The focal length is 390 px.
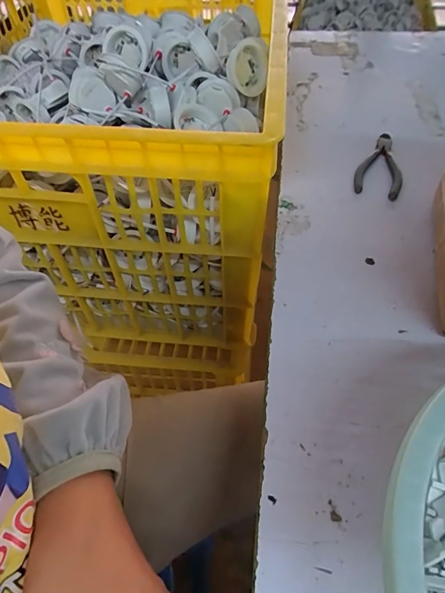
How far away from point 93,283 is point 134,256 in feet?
0.297

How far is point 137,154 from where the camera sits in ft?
1.402

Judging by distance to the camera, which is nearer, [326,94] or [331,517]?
[331,517]

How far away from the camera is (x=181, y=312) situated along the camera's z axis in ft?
2.285

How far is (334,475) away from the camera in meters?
0.255

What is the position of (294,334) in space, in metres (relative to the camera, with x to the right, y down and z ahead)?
(0.061, 0.032, 0.326)

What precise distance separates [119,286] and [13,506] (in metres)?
0.462

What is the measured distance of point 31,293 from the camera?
0.926ft

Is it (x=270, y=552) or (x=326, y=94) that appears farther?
(x=326, y=94)

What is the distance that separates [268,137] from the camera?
0.380 meters

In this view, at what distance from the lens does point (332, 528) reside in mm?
237

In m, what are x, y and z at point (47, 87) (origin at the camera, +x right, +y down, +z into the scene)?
(-0.289, -0.345, 0.639)

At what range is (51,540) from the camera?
0.629 feet

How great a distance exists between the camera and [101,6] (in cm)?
101.9

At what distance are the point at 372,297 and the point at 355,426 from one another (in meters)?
0.123

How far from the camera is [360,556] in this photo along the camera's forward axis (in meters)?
0.227

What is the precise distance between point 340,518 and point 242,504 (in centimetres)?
18.4

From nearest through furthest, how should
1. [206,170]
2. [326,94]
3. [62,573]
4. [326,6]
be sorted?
[62,573] → [206,170] → [326,94] → [326,6]

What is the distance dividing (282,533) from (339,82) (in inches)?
25.25

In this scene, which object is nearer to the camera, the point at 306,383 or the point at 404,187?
the point at 306,383

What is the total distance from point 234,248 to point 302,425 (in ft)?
0.952

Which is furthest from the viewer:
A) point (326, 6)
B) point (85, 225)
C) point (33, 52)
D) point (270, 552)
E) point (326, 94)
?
point (326, 6)

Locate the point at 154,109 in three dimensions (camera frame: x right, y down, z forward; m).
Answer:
(-0.103, -0.282, 0.582)
